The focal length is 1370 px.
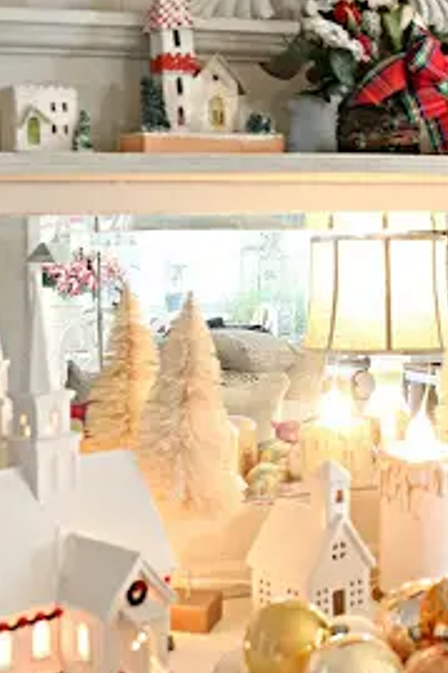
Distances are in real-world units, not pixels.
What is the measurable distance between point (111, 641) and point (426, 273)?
60cm

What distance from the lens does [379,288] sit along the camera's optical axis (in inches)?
62.3

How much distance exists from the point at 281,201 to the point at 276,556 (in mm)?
408

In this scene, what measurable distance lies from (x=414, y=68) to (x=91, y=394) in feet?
1.65

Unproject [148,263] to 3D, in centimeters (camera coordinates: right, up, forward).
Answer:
(-8, 8, 150)

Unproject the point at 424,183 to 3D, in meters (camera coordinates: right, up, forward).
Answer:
(0.24, 0.18, 1.61)

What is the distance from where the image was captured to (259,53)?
154cm

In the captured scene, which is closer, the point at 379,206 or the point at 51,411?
the point at 51,411

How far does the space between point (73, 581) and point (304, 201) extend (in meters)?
0.53

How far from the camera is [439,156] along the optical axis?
1.50 metres

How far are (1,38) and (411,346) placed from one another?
58 centimetres

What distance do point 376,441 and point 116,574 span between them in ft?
1.50

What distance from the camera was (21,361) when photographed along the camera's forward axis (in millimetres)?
1477

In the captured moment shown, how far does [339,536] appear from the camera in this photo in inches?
53.7

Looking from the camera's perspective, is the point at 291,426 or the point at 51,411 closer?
the point at 51,411

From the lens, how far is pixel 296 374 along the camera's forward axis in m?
1.57

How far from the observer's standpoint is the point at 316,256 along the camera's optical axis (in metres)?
1.56

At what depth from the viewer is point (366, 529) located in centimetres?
163

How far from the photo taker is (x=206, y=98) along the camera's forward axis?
1.48 meters

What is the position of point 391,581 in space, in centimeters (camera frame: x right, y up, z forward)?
(18, -27, 149)
